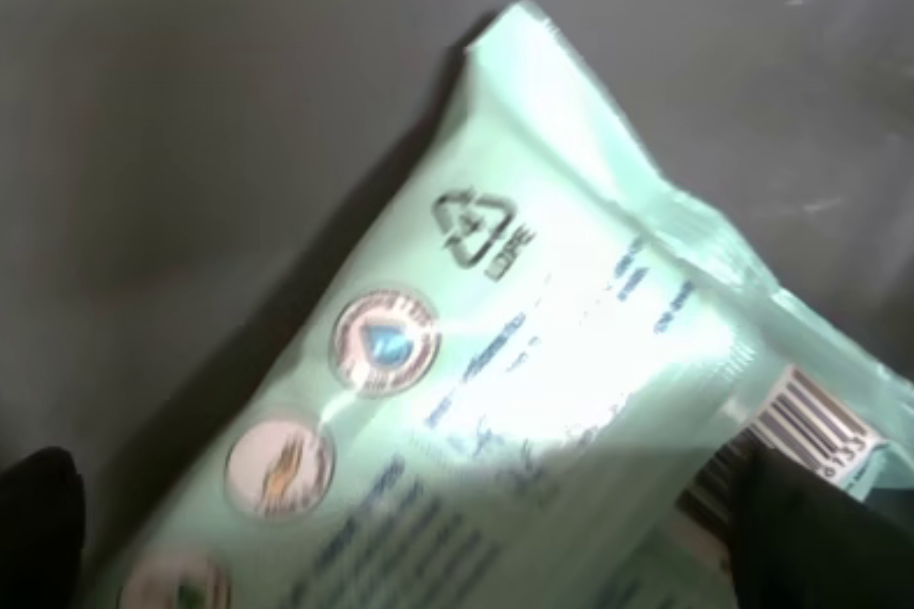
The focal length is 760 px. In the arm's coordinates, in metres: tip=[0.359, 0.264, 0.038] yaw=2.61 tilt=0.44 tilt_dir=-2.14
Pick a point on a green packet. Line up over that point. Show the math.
Green packet: at (557, 335)
Spot straight below the gripper: (388, 492)
Error right in the picture ≈ 0.020 m
Error up in the picture ≈ 0.021 m
Picture right, in the arm's axes = (cos(yaw), sin(yaw)) = (cos(2.61), sin(2.61)) = (-0.862, 0.507)
Picture up, in the arm's axes = (-sin(yaw), cos(yaw)) = (-0.507, -0.862)
Move = error right · picture right + error up · picture up = 0.020 · (-0.862, 0.507) + 0.021 · (-0.507, -0.862) = (-0.028, -0.008) m
Goal = tip + move = (0.359, 0.264) + (-0.028, -0.008) = (0.331, 0.256) m
Length of the move = √((-0.028)² + (-0.008)²) = 0.029 m
Lined up before moving (within 0.02 m)? 0.029 ≥ 0.02, so no
